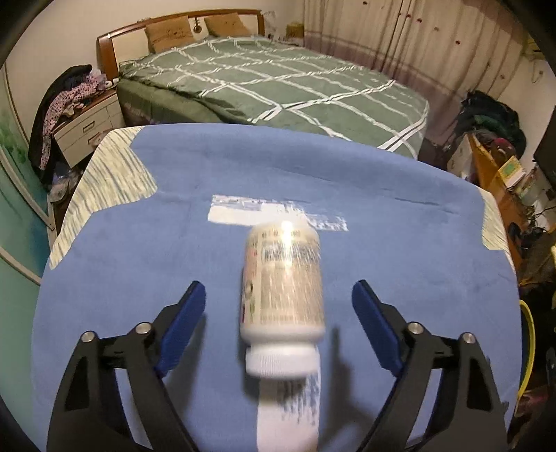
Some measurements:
the white bottle width (real):
3.8 cm
the white bottle distance from viewpoint:
8.4 cm
